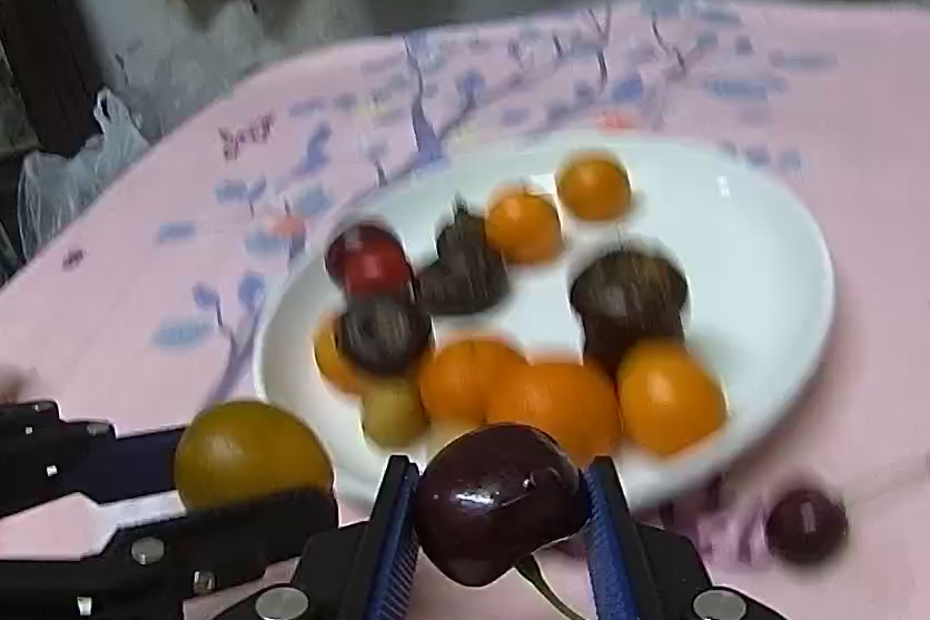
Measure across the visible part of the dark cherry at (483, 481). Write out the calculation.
Physical size ≈ 2.3 cm
Opposite edges: (459, 440), (528, 557)
Apparent size = √((528 - 459)² + (557 - 440)²) = 136 px
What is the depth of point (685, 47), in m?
0.513
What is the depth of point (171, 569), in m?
0.113
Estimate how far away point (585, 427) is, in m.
0.217
